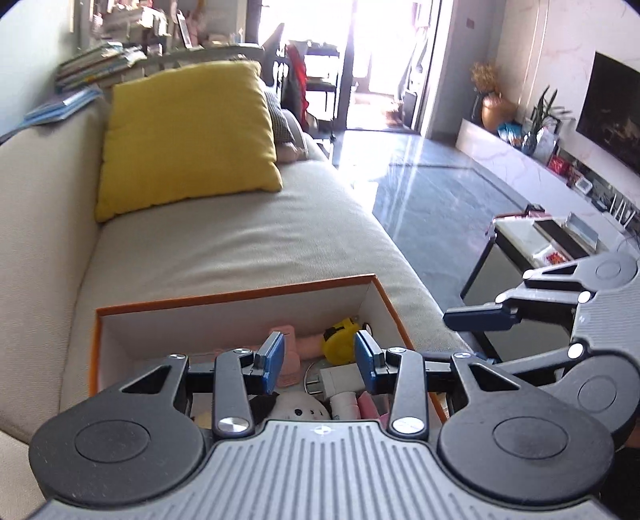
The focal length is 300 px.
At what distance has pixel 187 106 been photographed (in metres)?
0.603

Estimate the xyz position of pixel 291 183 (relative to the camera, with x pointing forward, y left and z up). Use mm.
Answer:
(697, 69, 220)

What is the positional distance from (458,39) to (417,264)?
210.3 cm

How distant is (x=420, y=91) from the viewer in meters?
2.236

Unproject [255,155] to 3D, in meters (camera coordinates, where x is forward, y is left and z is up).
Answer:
(0.642, 0.150, 0.275)

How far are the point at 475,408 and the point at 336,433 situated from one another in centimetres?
3.5

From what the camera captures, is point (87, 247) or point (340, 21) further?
point (340, 21)

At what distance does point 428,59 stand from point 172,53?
2.211 meters

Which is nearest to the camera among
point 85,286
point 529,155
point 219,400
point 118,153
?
point 219,400

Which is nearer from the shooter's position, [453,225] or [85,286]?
[85,286]

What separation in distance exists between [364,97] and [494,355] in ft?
8.996

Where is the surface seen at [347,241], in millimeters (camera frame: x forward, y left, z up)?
(556, -50, 63)

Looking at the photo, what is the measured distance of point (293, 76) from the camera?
1277mm

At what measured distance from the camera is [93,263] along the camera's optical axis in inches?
18.29

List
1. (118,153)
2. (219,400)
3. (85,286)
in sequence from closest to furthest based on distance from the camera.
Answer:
1. (219,400)
2. (85,286)
3. (118,153)

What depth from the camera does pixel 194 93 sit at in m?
0.607

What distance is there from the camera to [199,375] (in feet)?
0.299

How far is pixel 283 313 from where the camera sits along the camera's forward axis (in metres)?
0.313

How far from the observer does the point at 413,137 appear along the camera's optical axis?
2.345 m

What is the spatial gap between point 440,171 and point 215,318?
1996mm

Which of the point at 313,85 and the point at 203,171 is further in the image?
the point at 313,85

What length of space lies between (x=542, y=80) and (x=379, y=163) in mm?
1553

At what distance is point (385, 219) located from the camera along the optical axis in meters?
1.361
